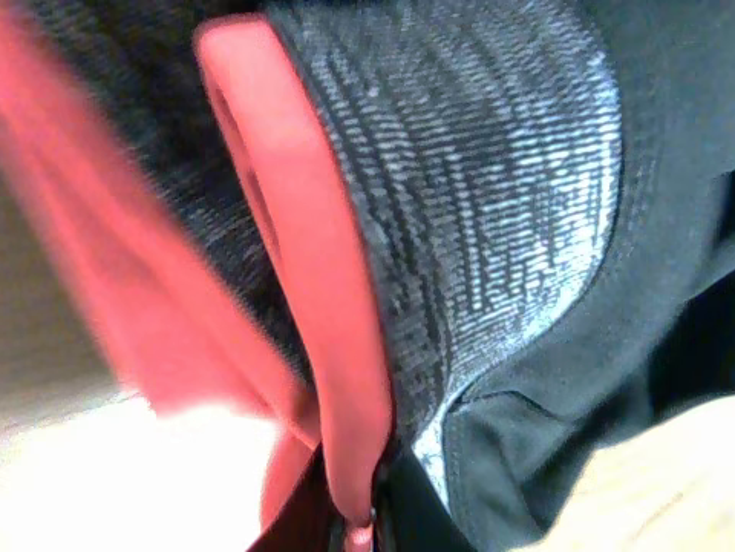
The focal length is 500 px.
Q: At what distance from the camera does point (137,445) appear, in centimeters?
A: 9.6 centimeters
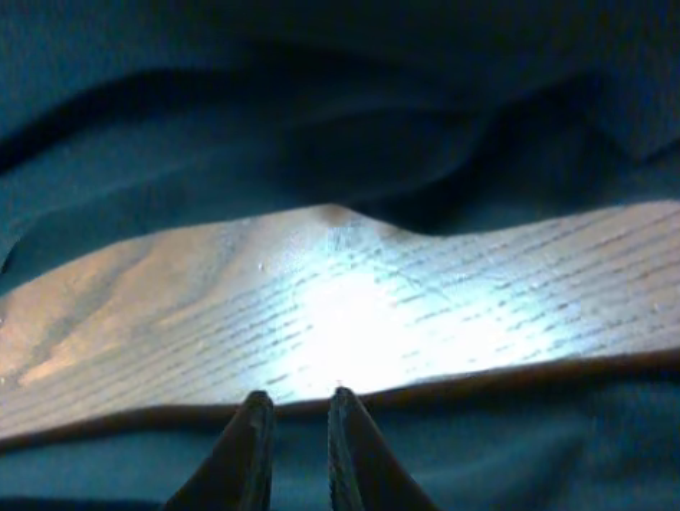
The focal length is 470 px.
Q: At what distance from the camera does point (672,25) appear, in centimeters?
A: 9.6 centimeters
